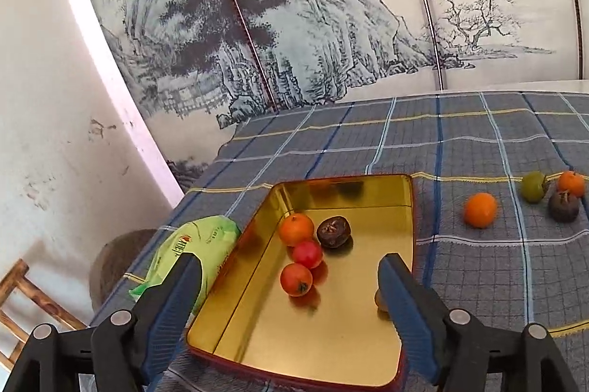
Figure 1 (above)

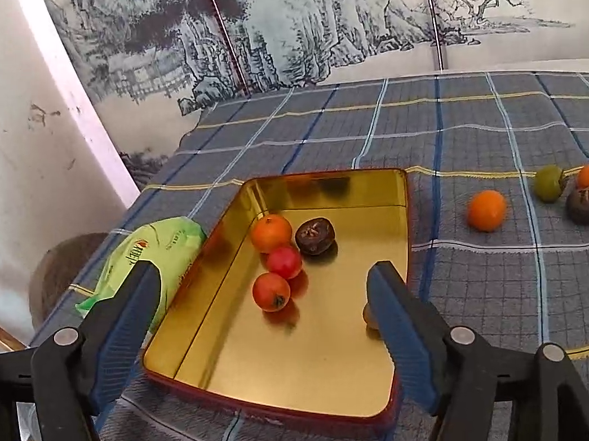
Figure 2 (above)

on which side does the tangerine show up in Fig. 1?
Right
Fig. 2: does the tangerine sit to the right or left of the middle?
Right
